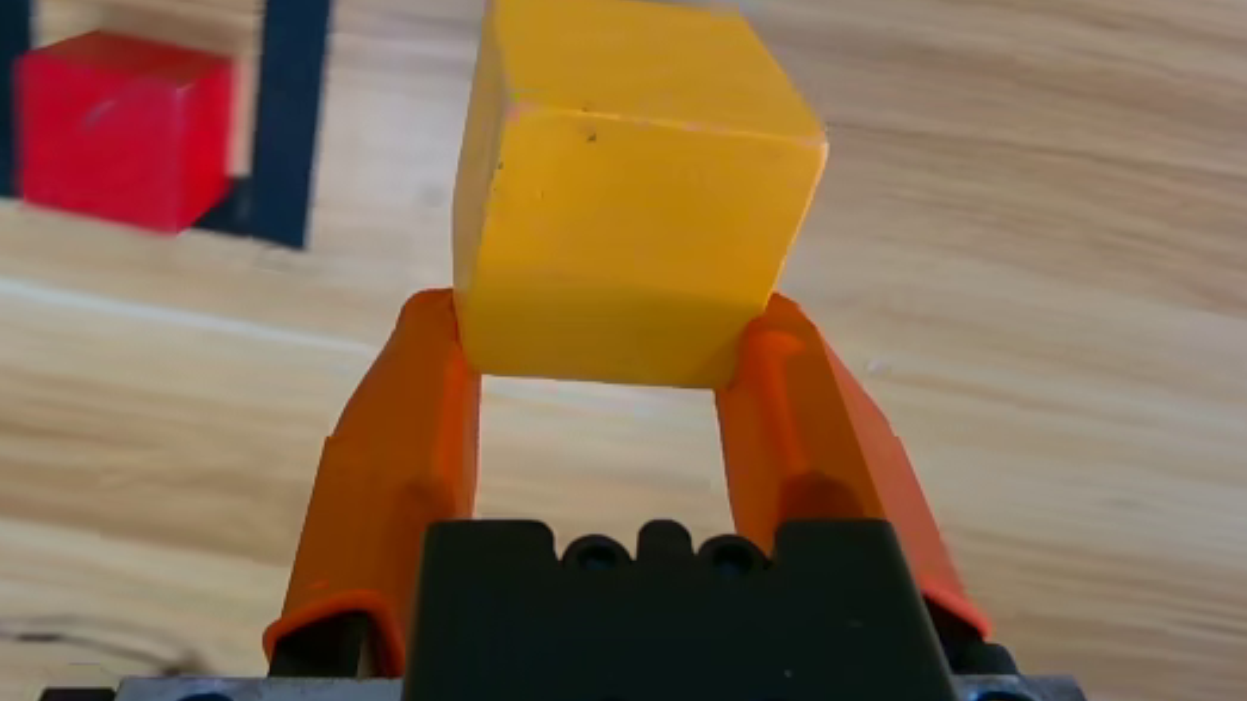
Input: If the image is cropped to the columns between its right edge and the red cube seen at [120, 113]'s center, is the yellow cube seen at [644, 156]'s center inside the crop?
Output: yes
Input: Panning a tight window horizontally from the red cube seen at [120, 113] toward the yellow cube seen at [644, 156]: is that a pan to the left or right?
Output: right
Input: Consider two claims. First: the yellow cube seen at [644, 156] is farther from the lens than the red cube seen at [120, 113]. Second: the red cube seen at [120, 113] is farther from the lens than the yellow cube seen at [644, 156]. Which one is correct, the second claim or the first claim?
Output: the second claim
